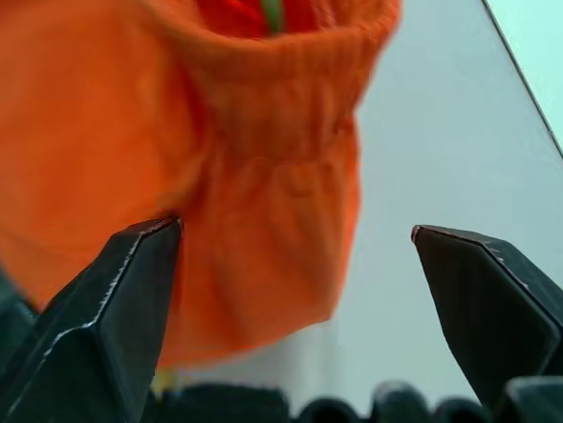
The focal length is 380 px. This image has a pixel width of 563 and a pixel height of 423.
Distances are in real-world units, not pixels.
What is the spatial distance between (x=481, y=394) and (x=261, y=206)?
63 millimetres

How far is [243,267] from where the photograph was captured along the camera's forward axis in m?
0.106

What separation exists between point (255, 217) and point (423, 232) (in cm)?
4.5

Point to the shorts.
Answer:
(211,149)

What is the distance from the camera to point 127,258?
7.0 centimetres

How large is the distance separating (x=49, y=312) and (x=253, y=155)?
0.054m

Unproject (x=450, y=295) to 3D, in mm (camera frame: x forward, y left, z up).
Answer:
(87, -39, -19)

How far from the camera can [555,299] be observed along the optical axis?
0.208ft

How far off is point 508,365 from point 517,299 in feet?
0.043

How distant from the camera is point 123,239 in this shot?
0.075 meters

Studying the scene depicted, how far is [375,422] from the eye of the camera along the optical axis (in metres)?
0.062

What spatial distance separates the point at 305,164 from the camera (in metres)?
0.094

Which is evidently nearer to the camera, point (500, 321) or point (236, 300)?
point (500, 321)

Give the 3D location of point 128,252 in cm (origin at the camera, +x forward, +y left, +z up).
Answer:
(7.2, 2.9, -0.8)

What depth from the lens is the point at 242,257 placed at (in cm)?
10.5

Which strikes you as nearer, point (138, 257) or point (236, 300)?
point (138, 257)

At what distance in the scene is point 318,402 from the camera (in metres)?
0.065
